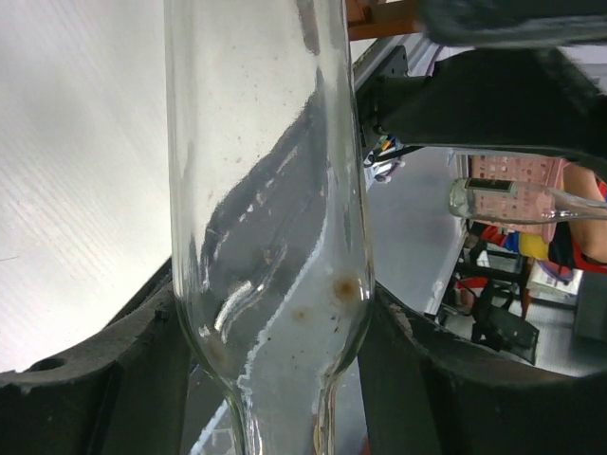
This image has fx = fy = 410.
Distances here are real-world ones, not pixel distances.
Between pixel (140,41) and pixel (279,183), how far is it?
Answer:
19.1 centimetres
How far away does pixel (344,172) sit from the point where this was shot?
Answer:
11.4 centimetres
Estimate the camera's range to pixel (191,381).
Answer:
30.5 centimetres
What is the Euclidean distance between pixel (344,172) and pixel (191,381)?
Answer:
25.2 centimetres
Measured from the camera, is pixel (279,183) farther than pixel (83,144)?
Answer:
nope
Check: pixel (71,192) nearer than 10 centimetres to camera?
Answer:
nope
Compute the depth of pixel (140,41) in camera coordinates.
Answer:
24.0 centimetres
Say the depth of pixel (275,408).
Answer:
10.5 centimetres
